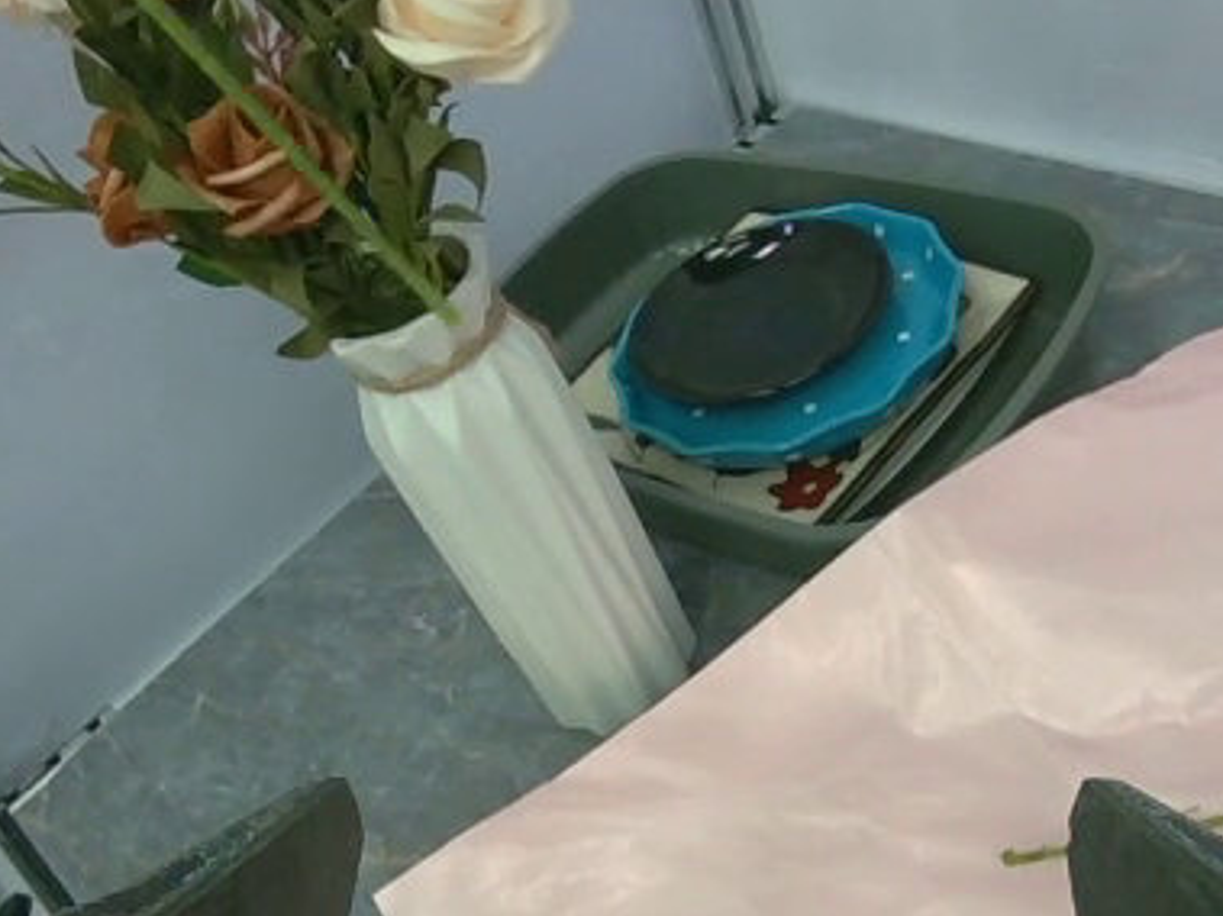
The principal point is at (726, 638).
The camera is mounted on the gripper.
Find the vase in the camera frame (x right, y down, z forward) and report its coordinates in centimetres. -> -9.0, -7.3, 47.2
